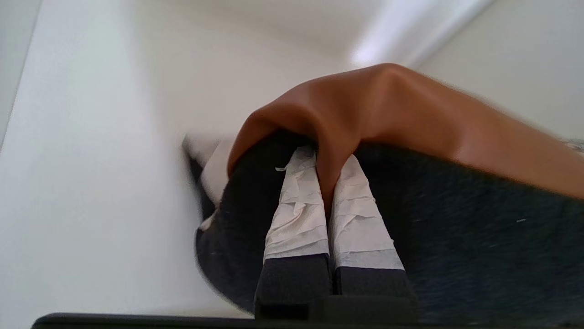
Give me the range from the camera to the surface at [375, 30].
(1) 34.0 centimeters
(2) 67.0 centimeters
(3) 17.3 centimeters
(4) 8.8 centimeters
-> (2) 67.0 centimeters
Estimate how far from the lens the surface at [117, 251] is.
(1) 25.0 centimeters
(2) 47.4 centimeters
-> (1) 25.0 centimeters
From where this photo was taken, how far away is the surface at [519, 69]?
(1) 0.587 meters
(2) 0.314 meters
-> (1) 0.587 meters
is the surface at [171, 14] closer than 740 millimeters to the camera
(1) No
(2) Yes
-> (2) Yes
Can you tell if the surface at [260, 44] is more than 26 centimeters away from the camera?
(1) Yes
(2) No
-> (1) Yes
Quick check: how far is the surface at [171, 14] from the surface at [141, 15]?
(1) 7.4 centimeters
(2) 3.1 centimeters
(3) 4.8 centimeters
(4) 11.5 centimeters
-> (3) 4.8 centimeters
